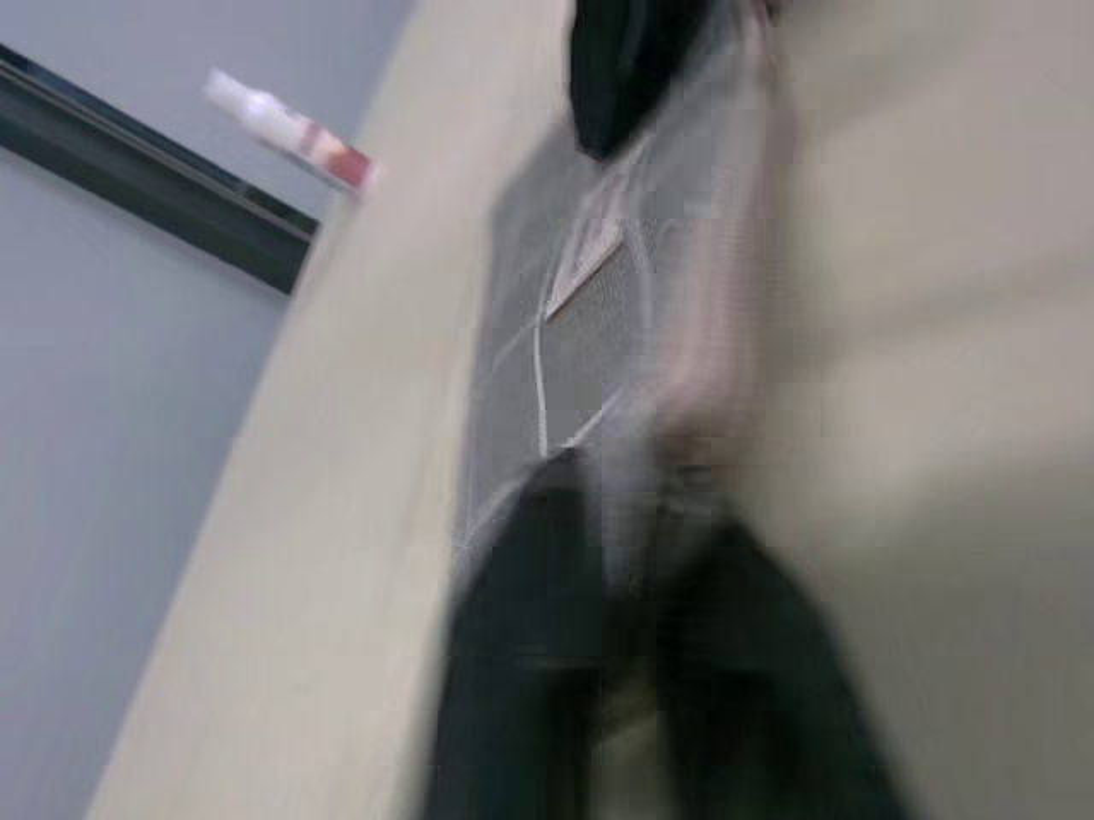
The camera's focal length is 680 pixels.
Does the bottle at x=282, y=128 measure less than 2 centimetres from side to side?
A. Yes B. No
B
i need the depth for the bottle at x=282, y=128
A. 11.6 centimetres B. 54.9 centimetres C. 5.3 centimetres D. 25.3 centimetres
B
